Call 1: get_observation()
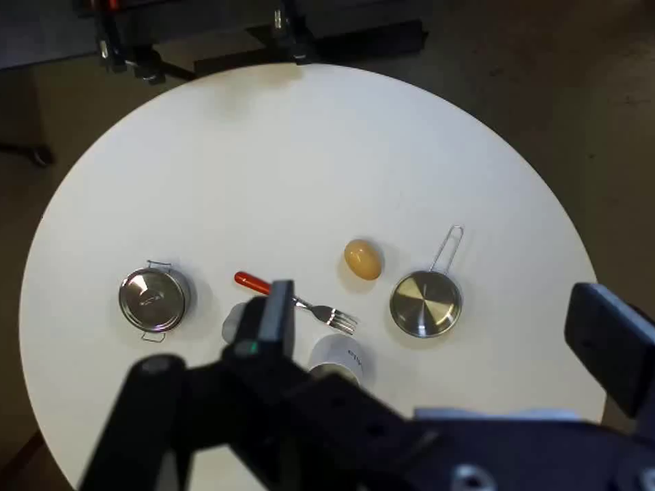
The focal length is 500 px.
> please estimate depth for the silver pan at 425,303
about 696 mm
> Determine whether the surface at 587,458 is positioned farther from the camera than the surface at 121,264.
no
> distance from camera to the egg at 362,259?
about 675 mm
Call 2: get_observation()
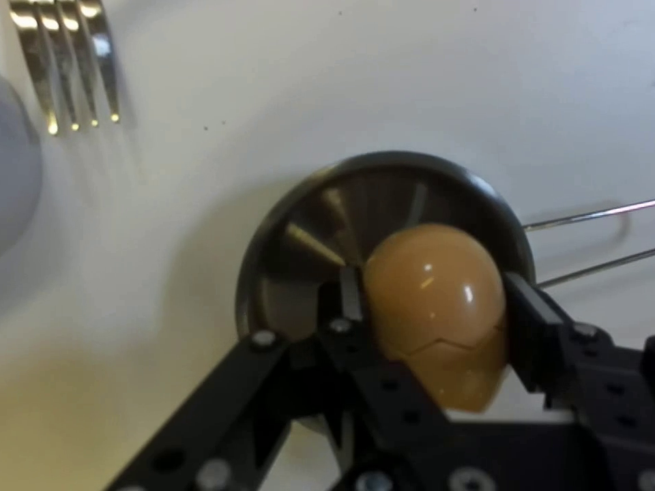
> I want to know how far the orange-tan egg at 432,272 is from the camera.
about 145 mm
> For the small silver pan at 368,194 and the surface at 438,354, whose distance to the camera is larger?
the small silver pan at 368,194
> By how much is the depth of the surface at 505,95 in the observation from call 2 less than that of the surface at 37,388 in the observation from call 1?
666 mm
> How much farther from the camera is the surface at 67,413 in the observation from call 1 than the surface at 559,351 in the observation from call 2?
728 mm
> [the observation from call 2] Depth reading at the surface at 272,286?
about 181 mm
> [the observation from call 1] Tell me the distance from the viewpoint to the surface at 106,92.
about 1596 mm
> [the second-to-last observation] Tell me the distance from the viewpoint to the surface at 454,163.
about 677 mm
